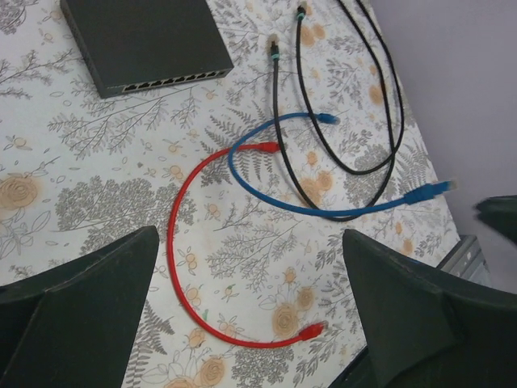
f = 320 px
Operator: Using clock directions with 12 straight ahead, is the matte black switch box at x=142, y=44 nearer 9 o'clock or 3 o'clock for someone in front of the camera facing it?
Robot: 3 o'clock
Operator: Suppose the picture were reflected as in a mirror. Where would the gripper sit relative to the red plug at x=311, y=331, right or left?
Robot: right
